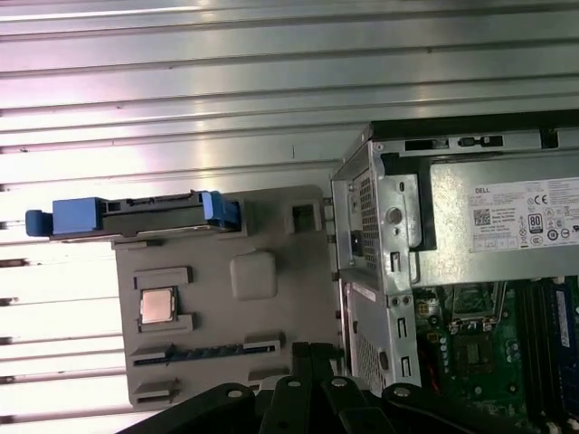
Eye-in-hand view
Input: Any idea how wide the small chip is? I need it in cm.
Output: 3.3
